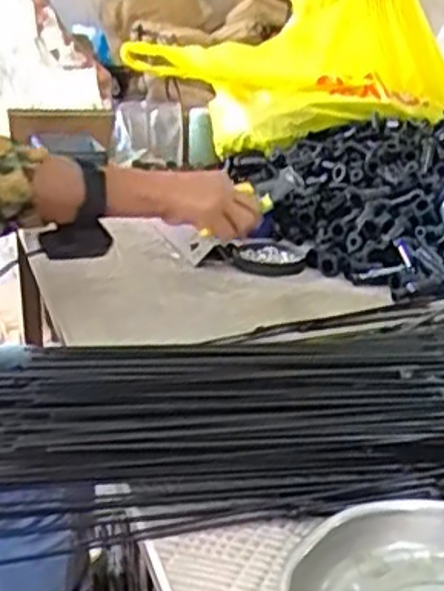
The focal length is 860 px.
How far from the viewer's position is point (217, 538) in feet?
1.680

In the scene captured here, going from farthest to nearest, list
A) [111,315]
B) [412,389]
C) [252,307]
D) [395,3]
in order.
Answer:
1. [395,3]
2. [111,315]
3. [252,307]
4. [412,389]

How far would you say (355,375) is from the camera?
2.004 feet

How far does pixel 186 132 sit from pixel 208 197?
1.916ft

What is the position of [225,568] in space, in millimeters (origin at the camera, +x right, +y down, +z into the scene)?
(2, 157, 485)

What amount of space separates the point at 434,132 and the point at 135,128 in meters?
0.500

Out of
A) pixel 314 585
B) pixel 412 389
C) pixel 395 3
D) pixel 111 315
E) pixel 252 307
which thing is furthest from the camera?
pixel 395 3

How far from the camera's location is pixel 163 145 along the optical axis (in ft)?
4.941

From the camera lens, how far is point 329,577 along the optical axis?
18.00 inches

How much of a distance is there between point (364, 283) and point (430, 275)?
0.252 ft

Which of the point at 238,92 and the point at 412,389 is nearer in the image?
the point at 412,389

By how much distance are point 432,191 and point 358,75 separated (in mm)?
369

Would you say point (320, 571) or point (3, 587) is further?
point (3, 587)

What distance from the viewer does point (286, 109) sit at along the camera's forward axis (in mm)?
1338

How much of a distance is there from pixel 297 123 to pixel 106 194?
51.0 centimetres

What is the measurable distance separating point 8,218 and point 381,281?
0.422m

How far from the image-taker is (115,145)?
1.469 meters

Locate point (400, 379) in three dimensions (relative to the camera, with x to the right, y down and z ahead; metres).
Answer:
(0.126, 0.060, 0.596)

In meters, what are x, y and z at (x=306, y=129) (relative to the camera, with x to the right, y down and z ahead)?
(0.130, -0.253, 1.329)

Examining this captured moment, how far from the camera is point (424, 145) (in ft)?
4.045

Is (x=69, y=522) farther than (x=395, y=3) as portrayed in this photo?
No

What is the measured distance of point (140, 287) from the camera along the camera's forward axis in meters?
1.020

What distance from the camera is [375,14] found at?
54.71 inches
